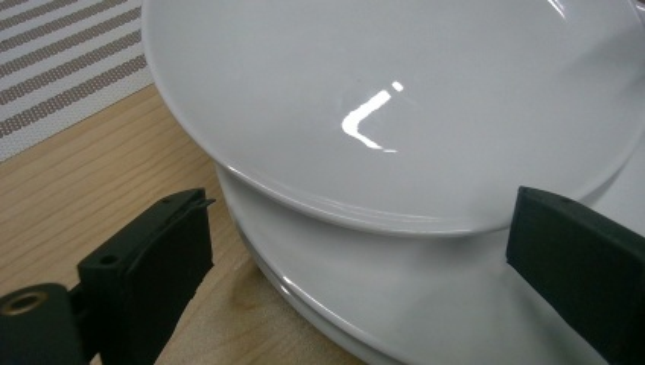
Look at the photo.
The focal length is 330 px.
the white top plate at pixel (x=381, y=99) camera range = 124 millimetres
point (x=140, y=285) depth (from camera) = 62 millimetres
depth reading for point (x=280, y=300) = 110 millimetres
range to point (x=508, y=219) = 88 millimetres
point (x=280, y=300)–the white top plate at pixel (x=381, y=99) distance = 81 millimetres
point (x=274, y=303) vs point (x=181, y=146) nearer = point (x=274, y=303)
